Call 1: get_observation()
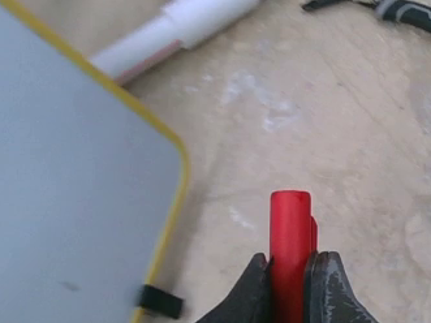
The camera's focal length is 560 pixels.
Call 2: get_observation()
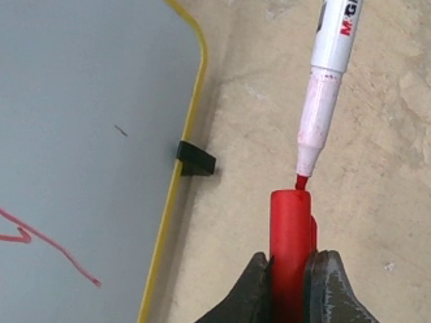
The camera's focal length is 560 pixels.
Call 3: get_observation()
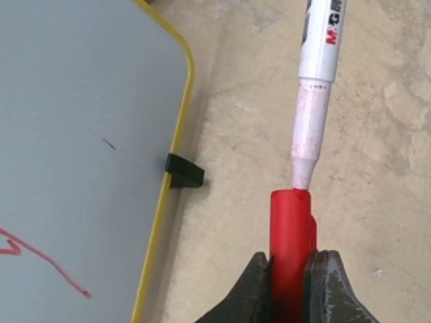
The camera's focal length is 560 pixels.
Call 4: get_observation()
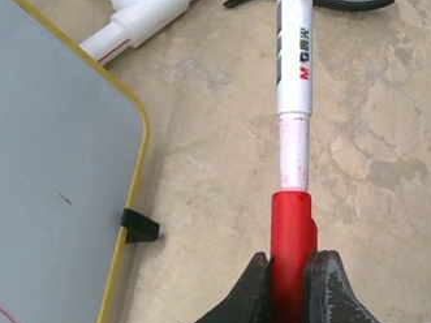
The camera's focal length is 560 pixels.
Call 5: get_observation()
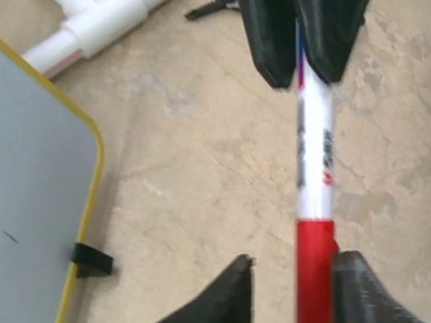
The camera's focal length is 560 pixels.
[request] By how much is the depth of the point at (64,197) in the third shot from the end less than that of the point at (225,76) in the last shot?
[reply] 160 millimeters
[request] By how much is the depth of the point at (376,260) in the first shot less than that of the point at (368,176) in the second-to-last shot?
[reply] 85 millimeters
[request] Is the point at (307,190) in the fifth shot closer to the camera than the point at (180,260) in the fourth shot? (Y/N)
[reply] Y
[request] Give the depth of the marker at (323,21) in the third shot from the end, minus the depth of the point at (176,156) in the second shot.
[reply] -248 millimeters
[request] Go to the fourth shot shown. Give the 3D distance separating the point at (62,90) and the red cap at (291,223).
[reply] Around 277 millimeters
